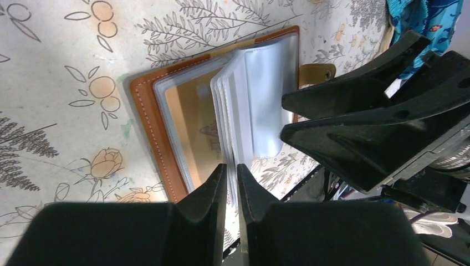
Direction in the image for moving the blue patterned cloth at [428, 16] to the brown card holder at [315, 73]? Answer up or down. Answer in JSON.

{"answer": "down"}

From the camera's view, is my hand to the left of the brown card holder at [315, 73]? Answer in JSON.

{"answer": true}

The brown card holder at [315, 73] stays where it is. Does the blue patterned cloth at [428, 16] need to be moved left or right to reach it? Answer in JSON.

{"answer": "left"}

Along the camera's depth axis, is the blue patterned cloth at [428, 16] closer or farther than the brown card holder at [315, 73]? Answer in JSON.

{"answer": "farther"}

